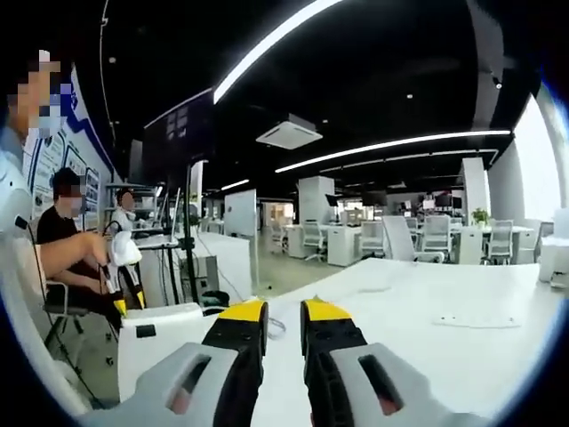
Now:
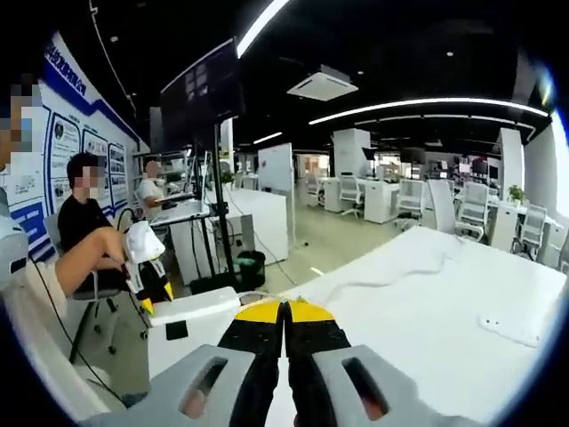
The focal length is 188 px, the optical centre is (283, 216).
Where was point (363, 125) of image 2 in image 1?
[327, 173]
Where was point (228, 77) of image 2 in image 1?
[204, 124]
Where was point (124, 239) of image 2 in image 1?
[109, 244]
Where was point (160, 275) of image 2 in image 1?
[135, 283]
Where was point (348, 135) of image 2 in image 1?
[312, 183]
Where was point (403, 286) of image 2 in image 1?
[351, 301]
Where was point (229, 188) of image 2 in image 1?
[196, 230]
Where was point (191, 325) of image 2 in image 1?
[159, 328]
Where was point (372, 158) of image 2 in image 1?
[336, 204]
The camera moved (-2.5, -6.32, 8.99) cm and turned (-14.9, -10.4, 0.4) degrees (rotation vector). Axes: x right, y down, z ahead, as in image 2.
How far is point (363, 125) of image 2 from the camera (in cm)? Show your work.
Same point in image 1: (327, 173)
Lens distortion: too large to triangulate
Depth by eye ≈ 472.7 cm
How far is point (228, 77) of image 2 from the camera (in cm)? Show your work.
Same point in image 1: (204, 124)
Lens distortion: too large to triangulate
Depth by eye ≈ 53.9 cm
